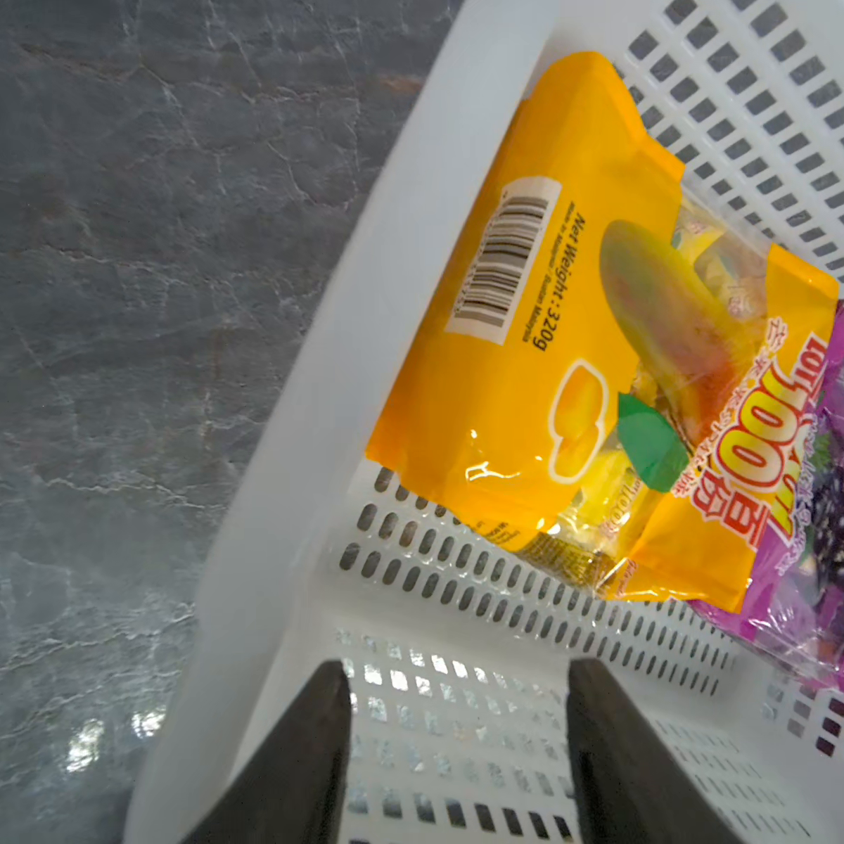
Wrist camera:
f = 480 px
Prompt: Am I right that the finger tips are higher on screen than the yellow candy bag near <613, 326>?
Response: no

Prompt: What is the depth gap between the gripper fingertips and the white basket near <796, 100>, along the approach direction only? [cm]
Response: 12.1

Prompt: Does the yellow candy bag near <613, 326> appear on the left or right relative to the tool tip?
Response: right

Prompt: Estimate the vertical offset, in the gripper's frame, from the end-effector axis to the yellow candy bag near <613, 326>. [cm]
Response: 4.4 up

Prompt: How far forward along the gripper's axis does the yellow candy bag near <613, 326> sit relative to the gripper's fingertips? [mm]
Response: 82

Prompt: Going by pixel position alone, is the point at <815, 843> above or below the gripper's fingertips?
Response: below

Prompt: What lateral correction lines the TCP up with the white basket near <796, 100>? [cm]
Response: 11.3 right

